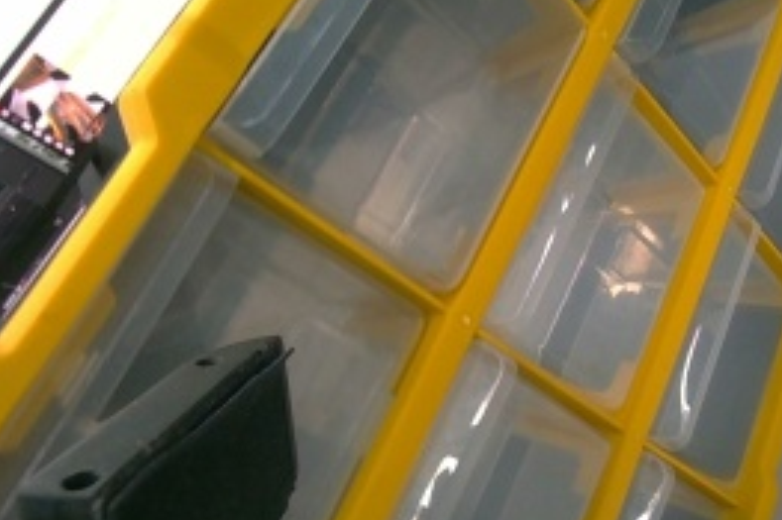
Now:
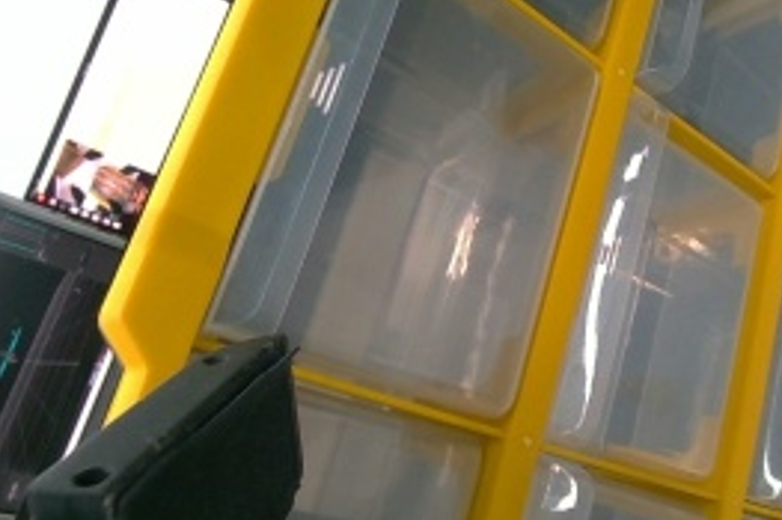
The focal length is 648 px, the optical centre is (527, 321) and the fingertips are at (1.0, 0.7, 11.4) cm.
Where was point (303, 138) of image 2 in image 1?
out of view
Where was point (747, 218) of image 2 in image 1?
[691, 199]
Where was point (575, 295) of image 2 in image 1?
[531, 208]
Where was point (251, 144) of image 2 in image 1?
out of view
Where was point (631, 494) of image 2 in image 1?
[548, 403]
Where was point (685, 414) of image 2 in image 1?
[607, 349]
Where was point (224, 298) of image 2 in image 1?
[234, 106]
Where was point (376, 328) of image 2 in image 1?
[356, 204]
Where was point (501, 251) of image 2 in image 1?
[473, 169]
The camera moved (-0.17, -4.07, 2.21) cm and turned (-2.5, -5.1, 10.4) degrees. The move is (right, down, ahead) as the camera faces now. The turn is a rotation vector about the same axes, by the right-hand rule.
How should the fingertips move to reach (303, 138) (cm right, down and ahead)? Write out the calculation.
Match in image 1: out of view, so can't triangulate
Depth ≈ 14.9 cm
Right of the camera = (x - centre x) × depth / focal length = (303 - 527) × 14.9 / 648 = -5.2 cm
Down from the camera = (y - centre y) × depth / focal length = (138 - 321) × 14.9 / 648 = -4.2 cm
From the fingertips = (right, down, depth) - fingertips = (-5.2, -4.2, 14.9) - (1.0, 0.7, 11.4) = (-6.2, -4.9, 3.5) cm
Between the fingers? no
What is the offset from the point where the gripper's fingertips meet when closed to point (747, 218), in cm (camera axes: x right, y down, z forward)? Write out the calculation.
Match in image 1: (691, 199)
Lens distortion: small
Without the rotation = (691, 199) rotated by (2.5, 5.1, -10.4) degrees = (727, 132)
Shift in y = 132 - 218 = -86 px
Pixels from centre = 132 - 321 = -189 px
Depth = (focal length × move down - pixels from centre × move ahead) / shift = (648 × (-4.07) - (-189) × 2.21) / (-86) = (-2637.36 - (-417.69)) / (-86) = -2219.67 / (-86) = 25.8 cm
Right of the camera = (x - centre x) × depth / focal length = (747 - 527) × 25.8 / 648 = 8.8 cm
Down from the camera = (y - centre y) × depth / focal length = (218 - 321) × 25.8 / 648 = -4.1 cm
From the fingertips = (right, down, depth) - fingertips = (8.8, -4.1, 25.8) - (1.0, 0.7, 11.4) = (7.8, -4.8, 14.4) cm
Between the fingers? no
